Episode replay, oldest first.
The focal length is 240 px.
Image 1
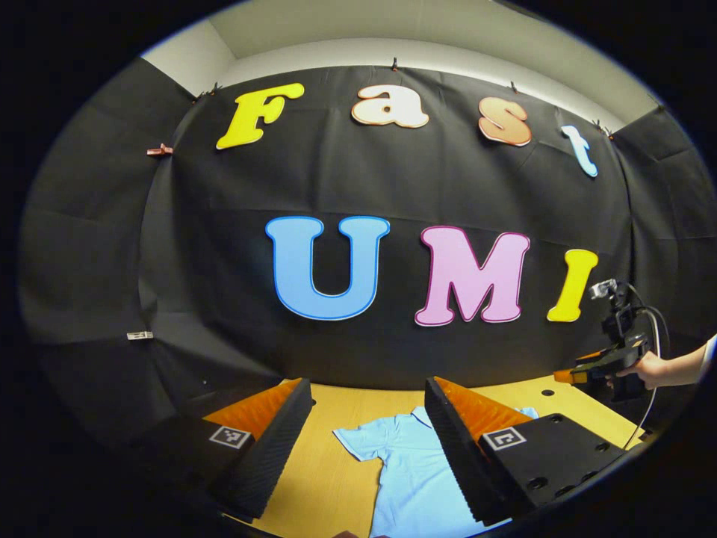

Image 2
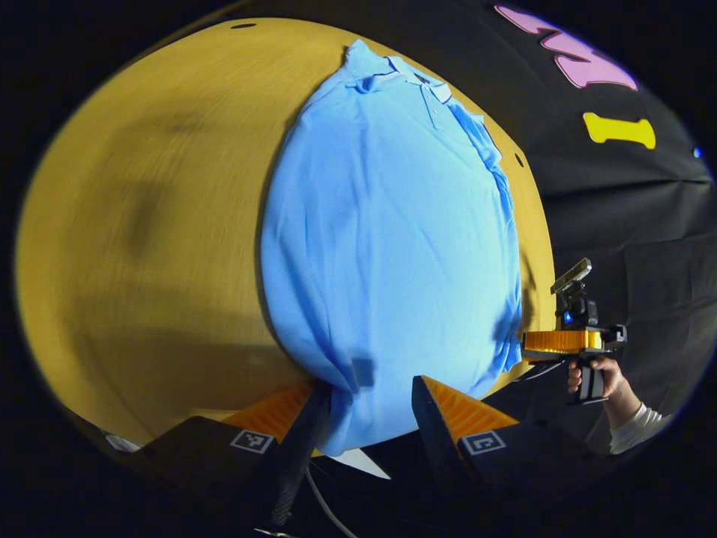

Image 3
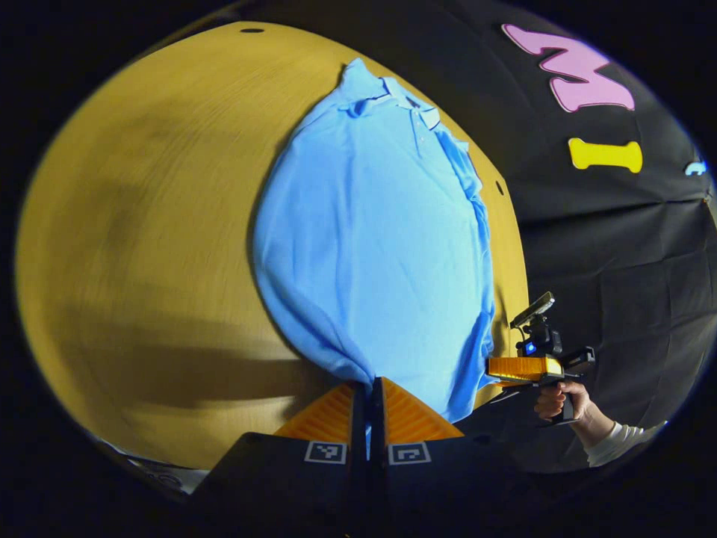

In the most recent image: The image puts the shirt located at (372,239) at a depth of 20 cm.
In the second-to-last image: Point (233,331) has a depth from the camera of 11 cm.
